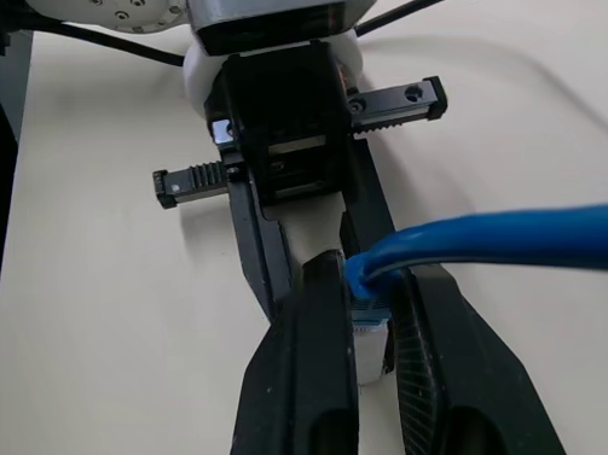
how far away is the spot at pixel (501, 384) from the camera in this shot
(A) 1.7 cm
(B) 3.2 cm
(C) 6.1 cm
C
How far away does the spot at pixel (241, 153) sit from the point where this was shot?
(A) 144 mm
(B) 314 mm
A
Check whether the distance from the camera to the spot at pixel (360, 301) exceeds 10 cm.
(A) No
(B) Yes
A
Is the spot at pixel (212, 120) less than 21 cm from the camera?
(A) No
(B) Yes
B
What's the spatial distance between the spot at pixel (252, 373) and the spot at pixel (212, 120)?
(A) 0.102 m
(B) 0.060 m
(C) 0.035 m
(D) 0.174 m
A
